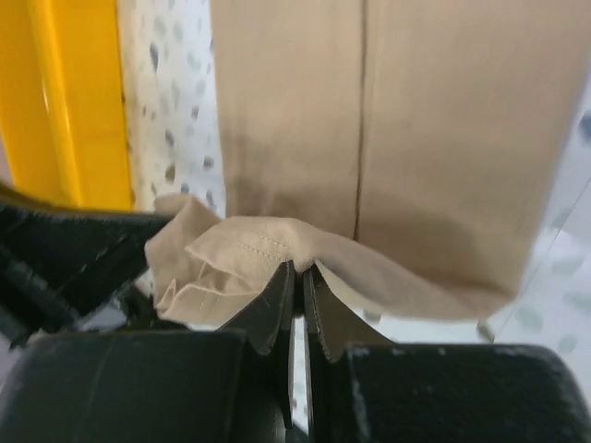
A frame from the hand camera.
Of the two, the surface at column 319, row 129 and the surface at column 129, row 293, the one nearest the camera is the surface at column 319, row 129.
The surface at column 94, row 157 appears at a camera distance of 37 cm.
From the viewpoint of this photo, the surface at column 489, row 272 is 19 cm away.
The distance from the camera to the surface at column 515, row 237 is 18 cm.
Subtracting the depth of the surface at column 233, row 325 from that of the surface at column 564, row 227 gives 8 cm.
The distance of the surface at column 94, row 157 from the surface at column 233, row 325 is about 37 cm.
